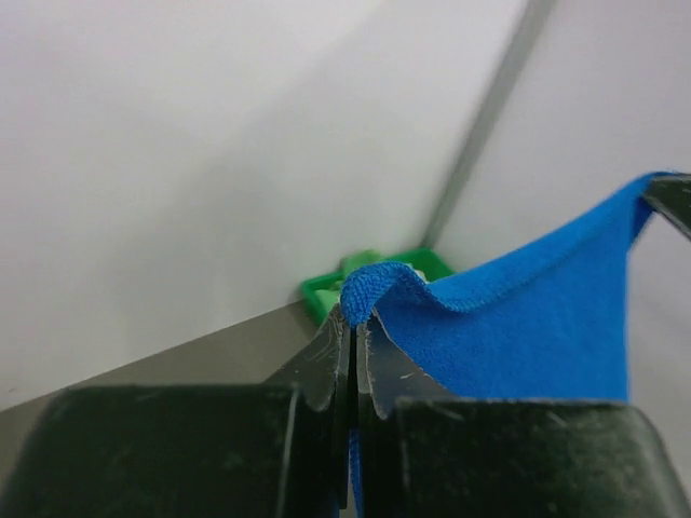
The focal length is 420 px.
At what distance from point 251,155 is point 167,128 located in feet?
0.40

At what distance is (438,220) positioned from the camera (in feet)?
3.37

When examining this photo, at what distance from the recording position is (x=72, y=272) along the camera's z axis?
1.755ft

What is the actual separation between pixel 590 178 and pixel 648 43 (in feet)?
0.71

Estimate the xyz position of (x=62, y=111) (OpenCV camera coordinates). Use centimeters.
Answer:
(-28.7, -14.7, 41.3)

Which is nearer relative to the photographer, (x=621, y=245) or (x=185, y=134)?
(x=621, y=245)

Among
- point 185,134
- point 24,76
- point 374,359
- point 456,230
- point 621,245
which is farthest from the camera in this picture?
point 456,230

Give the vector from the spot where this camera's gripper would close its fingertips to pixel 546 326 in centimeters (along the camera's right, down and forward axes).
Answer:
(9.8, 1.5, 6.3)

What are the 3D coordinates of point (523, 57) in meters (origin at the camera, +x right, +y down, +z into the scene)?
(0.322, -0.378, 0.781)

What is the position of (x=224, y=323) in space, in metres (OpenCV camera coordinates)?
(-0.240, 0.120, 0.796)

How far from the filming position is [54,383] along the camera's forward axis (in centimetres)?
63.4

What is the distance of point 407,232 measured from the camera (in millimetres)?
1009

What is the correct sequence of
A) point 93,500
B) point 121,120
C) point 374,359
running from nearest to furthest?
1. point 93,500
2. point 374,359
3. point 121,120

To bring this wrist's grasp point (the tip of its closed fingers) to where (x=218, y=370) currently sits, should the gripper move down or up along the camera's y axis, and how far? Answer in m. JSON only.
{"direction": "down", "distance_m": 0.176}

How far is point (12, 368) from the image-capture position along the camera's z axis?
0.57m

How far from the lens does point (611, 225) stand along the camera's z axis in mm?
259

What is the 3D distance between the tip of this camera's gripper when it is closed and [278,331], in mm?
712

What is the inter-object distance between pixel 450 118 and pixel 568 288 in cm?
66.2

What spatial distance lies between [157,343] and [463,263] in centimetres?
68.5

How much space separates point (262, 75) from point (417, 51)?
0.27 metres

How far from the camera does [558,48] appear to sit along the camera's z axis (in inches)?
28.72

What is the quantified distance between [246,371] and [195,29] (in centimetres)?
54.2

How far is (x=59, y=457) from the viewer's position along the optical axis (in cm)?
3.1

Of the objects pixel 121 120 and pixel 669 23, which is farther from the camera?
pixel 669 23

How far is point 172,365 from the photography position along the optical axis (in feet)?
2.38

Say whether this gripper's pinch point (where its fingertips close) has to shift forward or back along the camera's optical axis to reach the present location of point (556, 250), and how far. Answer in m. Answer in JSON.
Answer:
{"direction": "forward", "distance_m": 0.060}
